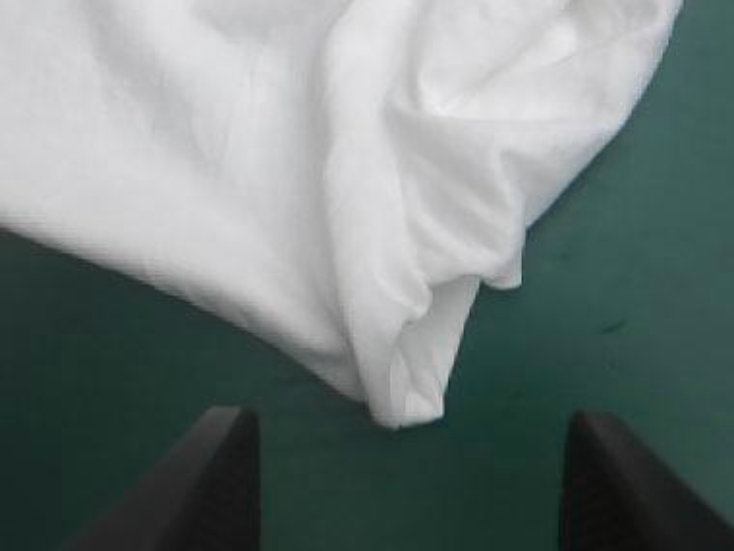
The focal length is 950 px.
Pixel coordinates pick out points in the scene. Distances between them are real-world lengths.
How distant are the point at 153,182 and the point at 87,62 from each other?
0.139ft

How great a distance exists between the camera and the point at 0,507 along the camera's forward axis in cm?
26.9

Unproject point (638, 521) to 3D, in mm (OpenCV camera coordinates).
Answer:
(26, 23, 92)

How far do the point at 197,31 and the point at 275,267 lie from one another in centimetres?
7.4

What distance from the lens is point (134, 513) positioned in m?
0.09

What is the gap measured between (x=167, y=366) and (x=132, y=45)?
92 millimetres

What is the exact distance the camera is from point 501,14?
0.24 metres

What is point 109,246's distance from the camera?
0.858ft

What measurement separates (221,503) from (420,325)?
14.3 cm

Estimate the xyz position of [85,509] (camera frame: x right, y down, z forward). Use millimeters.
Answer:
(-76, 63, 266)

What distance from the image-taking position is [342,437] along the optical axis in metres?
0.26

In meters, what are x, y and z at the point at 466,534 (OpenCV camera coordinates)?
(0.026, 0.068, 0.254)

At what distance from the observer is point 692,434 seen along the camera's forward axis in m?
0.25

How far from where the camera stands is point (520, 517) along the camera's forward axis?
0.25m

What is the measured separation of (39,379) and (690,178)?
187 mm

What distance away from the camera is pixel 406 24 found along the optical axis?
0.25 meters

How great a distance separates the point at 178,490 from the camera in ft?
0.32

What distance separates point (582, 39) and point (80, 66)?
142 mm
